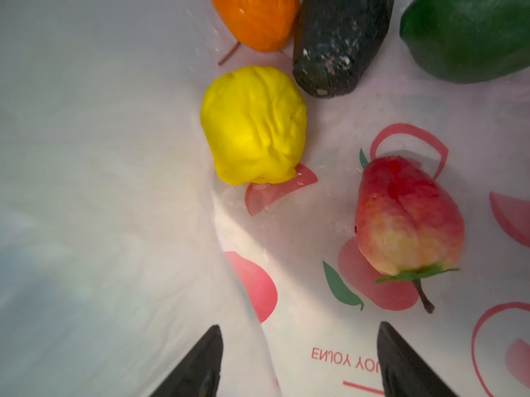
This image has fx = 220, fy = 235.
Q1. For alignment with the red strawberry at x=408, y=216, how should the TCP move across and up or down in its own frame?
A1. Right 62 millimeters, up 28 millimeters.

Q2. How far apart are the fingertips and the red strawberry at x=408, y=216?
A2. 81 millimeters.

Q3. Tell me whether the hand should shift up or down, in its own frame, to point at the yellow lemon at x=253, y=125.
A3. Up.

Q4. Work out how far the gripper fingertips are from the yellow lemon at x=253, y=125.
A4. 99 millimeters.

